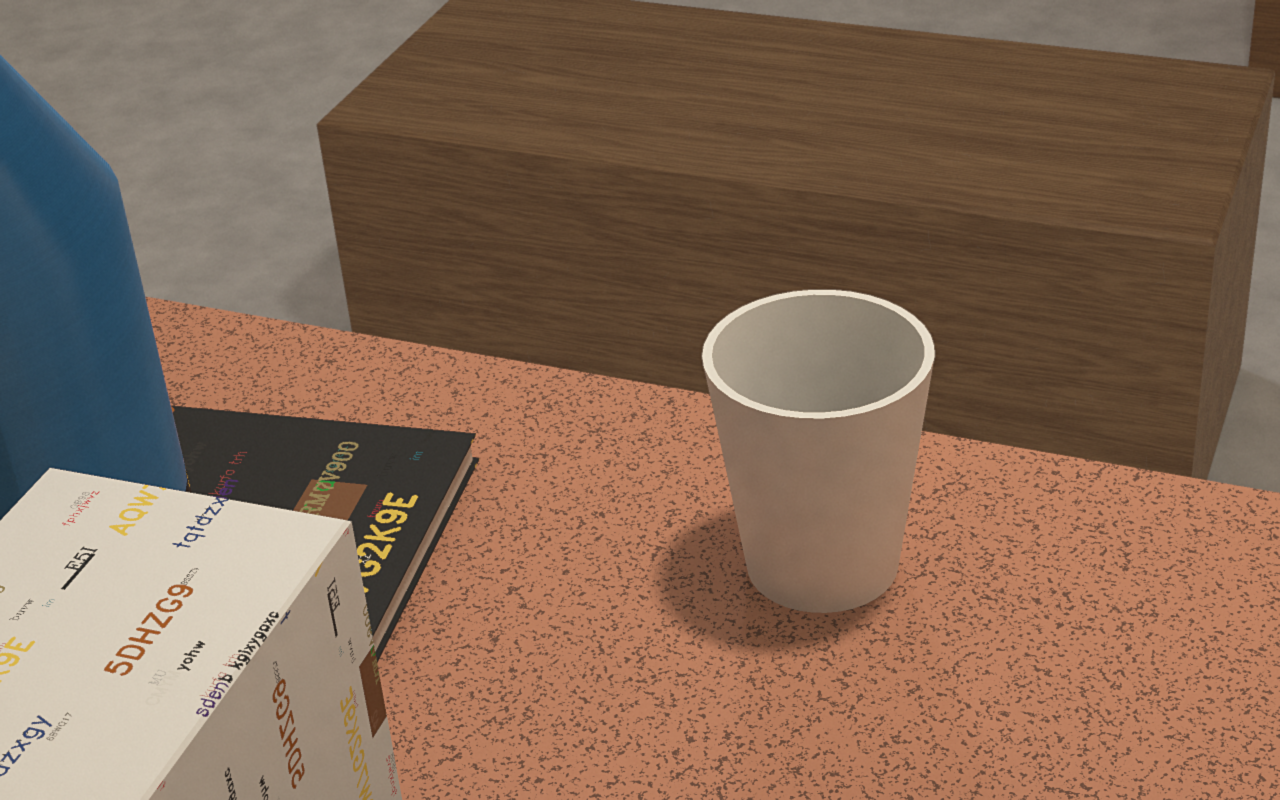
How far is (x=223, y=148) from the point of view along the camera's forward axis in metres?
2.592

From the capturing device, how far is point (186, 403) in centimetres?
81.0

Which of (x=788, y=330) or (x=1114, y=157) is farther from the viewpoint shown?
(x=1114, y=157)

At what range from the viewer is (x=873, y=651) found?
2.197 ft

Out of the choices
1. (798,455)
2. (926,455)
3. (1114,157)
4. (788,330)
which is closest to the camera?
(798,455)

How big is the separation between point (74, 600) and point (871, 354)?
0.357m

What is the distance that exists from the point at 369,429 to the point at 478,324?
1.225 m

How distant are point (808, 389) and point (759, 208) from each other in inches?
43.58

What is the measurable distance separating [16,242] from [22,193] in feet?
0.034

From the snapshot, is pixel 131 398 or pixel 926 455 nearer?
pixel 131 398

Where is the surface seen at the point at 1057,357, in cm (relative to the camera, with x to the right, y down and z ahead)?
(34.7, -3.5, 176.6)

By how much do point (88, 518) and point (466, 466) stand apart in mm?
361

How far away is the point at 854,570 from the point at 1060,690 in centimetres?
7.4

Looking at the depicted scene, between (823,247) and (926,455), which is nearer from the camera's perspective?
(926,455)

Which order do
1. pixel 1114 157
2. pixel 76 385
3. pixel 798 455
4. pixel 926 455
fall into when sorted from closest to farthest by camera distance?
pixel 76 385
pixel 798 455
pixel 926 455
pixel 1114 157

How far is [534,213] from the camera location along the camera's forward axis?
1890 mm

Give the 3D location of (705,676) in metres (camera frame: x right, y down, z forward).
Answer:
(0.021, 0.087, 0.665)

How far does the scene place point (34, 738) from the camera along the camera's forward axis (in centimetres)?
35.2

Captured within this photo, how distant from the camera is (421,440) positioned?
2.491ft

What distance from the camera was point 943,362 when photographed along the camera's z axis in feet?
5.946

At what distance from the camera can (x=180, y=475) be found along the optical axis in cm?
49.7

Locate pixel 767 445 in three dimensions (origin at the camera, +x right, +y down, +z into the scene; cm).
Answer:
(3.9, 1.4, 64.3)

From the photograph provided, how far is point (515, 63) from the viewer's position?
1.994 m
